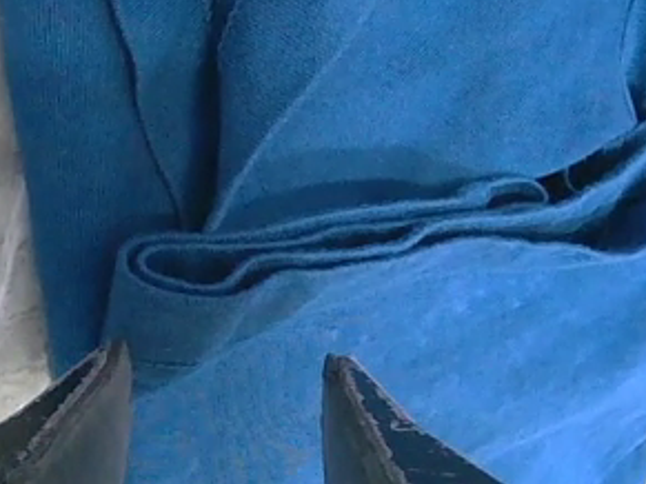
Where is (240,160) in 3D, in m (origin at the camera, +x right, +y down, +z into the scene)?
(-0.014, -0.014, 0.150)

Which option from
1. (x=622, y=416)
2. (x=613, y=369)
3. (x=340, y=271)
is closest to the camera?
(x=340, y=271)

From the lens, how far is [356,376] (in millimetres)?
131

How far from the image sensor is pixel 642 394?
0.30 metres

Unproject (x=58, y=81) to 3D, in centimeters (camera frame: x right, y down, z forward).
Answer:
(-4.2, -2.6, 13.6)

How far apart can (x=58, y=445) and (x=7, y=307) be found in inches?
2.35

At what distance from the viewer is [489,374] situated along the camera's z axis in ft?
0.77

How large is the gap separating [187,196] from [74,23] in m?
0.04

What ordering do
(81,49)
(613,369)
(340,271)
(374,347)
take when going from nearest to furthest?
(81,49) → (340,271) → (374,347) → (613,369)

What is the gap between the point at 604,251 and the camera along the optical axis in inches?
9.11

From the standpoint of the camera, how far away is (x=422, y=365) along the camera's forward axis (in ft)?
0.71

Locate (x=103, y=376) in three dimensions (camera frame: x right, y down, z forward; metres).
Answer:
(-0.033, 0.020, 0.126)

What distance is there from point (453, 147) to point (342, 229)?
3.6 cm

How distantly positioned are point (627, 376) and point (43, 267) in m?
0.20

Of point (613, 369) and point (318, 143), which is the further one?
point (613, 369)

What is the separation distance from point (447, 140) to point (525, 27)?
3.1cm

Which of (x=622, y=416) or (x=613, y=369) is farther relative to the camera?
(x=622, y=416)

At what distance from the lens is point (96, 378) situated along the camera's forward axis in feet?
0.41

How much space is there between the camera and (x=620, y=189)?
8.94 inches

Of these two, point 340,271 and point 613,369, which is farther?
point 613,369

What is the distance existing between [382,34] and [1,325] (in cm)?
9.0

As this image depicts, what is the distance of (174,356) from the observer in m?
0.16

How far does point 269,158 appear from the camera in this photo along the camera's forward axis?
16.3 cm
